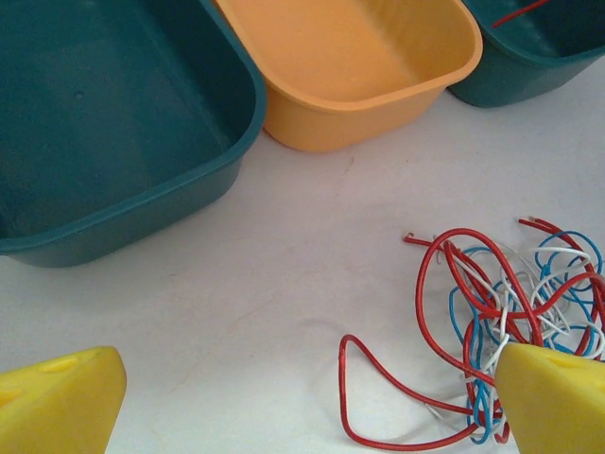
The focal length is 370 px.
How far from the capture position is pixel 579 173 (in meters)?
0.309

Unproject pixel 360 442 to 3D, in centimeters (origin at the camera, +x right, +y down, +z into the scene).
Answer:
(3.0, 11.3, 19.4)

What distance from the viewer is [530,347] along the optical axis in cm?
8.6

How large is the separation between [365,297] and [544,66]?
0.201m

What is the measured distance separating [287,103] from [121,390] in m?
0.161

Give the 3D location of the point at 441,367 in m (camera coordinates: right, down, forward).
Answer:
(0.083, 0.085, 0.222)

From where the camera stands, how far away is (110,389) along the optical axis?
89 mm

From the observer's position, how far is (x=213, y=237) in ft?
0.735

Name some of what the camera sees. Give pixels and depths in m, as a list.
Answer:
- orange tray [360, 57]: 0.303 m

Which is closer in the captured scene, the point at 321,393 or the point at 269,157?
the point at 321,393

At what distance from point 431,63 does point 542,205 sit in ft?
0.458

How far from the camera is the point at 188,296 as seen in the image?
20.8 cm

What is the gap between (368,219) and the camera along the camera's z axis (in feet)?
0.822

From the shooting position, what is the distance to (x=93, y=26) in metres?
0.262

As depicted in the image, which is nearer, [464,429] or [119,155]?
[464,429]

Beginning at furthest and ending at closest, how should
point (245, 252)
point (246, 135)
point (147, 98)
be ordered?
1. point (147, 98)
2. point (245, 252)
3. point (246, 135)

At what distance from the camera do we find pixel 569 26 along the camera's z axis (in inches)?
13.29

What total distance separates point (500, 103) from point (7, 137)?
353 millimetres
